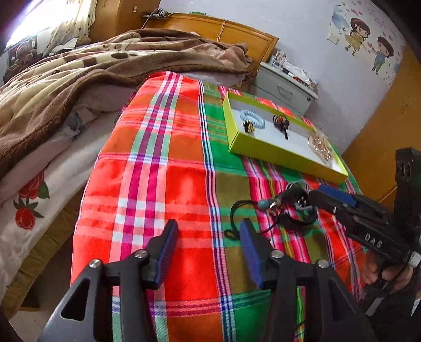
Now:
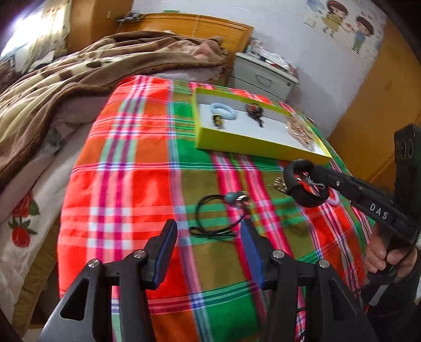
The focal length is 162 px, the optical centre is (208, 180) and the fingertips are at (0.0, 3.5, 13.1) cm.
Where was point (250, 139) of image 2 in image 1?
[278, 149]
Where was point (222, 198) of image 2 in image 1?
[254, 204]
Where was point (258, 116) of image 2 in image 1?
[284, 128]
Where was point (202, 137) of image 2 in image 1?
[235, 142]
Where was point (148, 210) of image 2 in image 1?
[182, 208]
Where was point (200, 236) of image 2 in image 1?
[234, 239]
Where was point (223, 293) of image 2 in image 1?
[249, 297]
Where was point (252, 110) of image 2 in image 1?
[279, 121]
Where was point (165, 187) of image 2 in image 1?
[201, 187]
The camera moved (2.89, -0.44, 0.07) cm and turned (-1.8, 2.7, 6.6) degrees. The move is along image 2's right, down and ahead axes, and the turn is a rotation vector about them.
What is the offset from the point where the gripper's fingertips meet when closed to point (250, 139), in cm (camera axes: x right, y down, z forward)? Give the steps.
Match in image 1: (278, 149)
Lens distortion: too large to triangulate
Estimated depth ≈ 20.5 cm
Right of the camera ≈ 5.6 cm
Down from the camera ≈ -5.5 cm
Offset = (right, down, depth) − fingertips = (5.6, -5.5, 20.5) − (0.0, 3.5, 13.1) = (5.6, -9.0, 7.4) cm
If I closed now, would that point be between the fingertips? no
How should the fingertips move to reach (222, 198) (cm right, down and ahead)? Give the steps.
Match in image 1: (254, 204)
Lens distortion: small
With the camera's turn undone = (254, 204) rotated by (1.8, -2.7, -6.6) degrees = (248, 194)
Parallax in x = 248 − 222 = 26 px
Pixels from centre = 248 − 208 = 40 px
Depth = (focal length × move right − pixels from centre × move ahead) / parallax = (162 × 2.89 − 40 × 0.07) / 26 = (468.18 − 2.8) / 26 = 465.38 / 26 = 17.9 cm
Right of the camera = (x − centre x) × depth / focal length = (222 − 208) × 17.9 / 162 = 1.5 cm
Down from the camera = (y − centre y) × depth / focal length = (198 − 180) × 17.9 / 162 = 2.0 cm
Offset = (right, down, depth) − fingertips = (1.5, 2.0, 17.9) − (0.0, 3.5, 13.1) = (1.5, -1.5, 4.8) cm
If I closed now, would that point be between the fingertips? no
